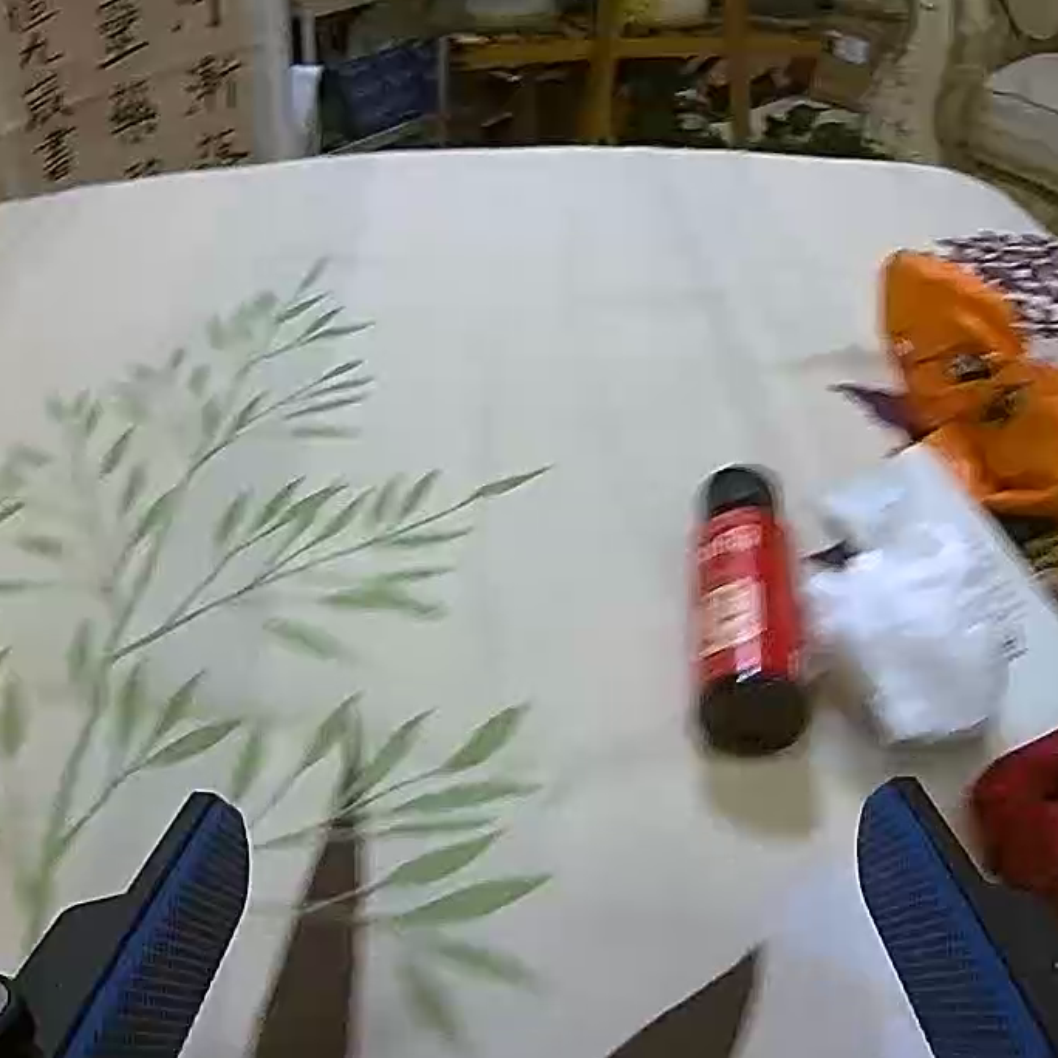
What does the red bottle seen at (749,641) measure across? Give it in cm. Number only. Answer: 2.1
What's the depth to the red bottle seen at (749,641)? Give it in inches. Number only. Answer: 7.0
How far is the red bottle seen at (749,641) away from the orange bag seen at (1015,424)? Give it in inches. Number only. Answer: 3.8
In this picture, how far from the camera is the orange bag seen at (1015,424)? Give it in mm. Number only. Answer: 213
